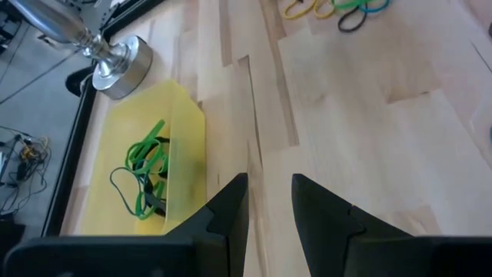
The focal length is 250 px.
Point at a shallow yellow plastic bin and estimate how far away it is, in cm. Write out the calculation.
Location: (163, 103)
Endpoints: (97, 157), (204, 157)
Size in pixels = 204 - 97 = 107 px
Physical size ≈ 13.8 cm
Distance = focal length × physical size / size in pixels = 250 × 13.8 / 107 = 32.2 cm
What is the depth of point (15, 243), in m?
1.985
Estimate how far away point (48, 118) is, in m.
2.738
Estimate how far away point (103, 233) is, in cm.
28.1
